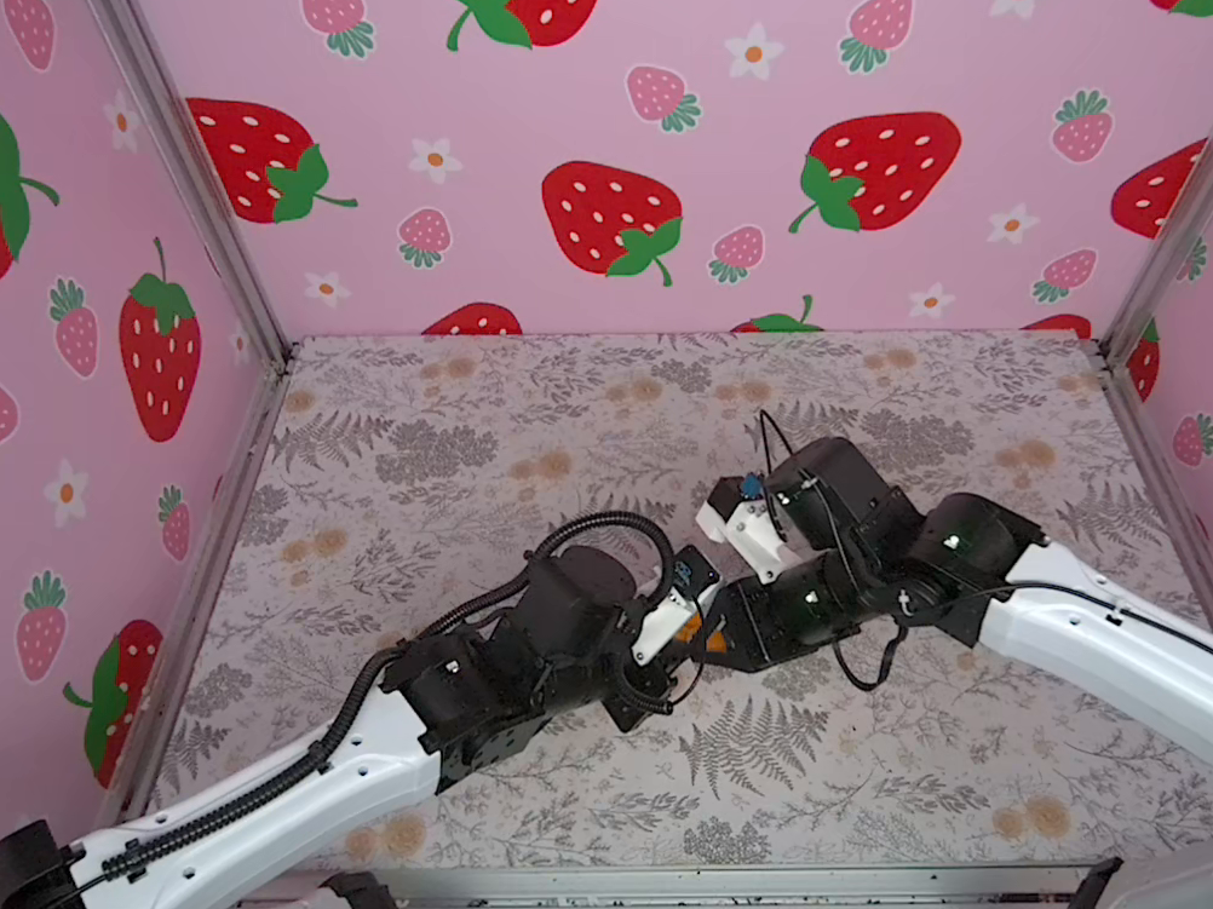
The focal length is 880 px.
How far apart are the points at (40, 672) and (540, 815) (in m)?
0.472
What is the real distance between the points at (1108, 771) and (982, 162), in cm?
68.8
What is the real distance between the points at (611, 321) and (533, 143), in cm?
28.7
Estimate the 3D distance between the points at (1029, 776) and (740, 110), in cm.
76.7
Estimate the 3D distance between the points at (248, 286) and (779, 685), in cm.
83.7
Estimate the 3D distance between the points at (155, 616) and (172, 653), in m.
0.045
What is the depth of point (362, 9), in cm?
91.7
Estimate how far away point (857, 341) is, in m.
1.252
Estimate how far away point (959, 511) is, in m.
0.552
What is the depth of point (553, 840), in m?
0.829
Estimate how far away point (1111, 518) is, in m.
1.059
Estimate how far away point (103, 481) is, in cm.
86.1
